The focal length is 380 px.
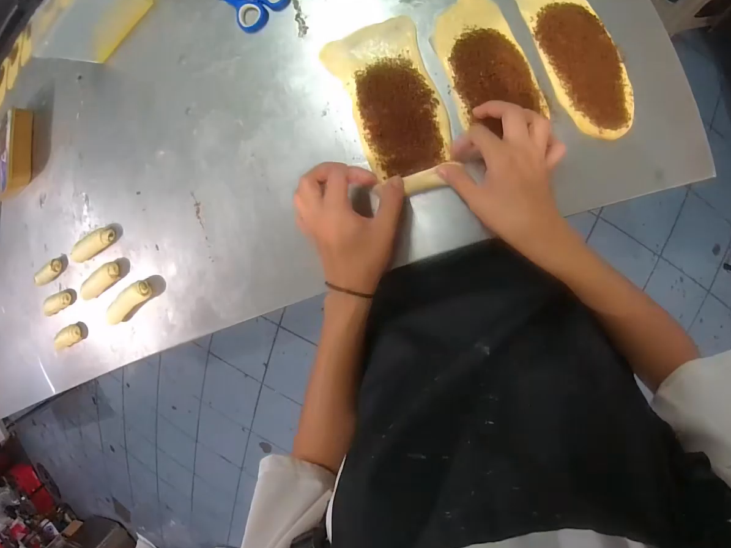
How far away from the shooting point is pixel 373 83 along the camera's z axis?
0.361 meters

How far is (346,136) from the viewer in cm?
38.2

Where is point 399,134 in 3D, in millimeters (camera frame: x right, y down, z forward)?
(31, -141, 362)

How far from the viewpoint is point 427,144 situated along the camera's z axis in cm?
35.5

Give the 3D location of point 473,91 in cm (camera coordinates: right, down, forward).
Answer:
(10.1, -18.4, 33.4)

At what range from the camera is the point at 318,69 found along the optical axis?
378mm

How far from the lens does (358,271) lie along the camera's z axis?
1.108 feet

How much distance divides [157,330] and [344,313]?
329mm

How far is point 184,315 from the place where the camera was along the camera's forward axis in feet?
1.555

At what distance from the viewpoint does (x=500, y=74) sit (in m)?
0.322

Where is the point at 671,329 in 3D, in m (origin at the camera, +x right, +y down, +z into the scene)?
(0.294, 0.049, 0.273)

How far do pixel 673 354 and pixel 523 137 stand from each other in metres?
0.259

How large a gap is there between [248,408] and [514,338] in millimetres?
1582

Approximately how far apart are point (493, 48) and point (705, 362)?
376mm

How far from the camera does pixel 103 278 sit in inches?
19.14

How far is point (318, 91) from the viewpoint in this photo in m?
0.381

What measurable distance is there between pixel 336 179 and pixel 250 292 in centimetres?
18.3

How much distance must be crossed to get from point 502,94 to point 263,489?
0.433m
